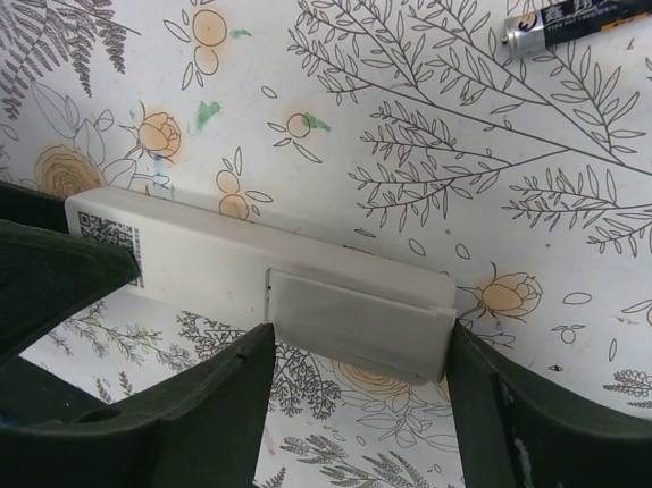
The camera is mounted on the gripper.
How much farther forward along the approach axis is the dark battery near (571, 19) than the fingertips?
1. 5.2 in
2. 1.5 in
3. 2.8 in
2

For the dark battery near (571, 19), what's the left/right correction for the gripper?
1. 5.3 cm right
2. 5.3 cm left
1

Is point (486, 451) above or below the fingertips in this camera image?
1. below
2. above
1

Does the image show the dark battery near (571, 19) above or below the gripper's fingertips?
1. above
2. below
1

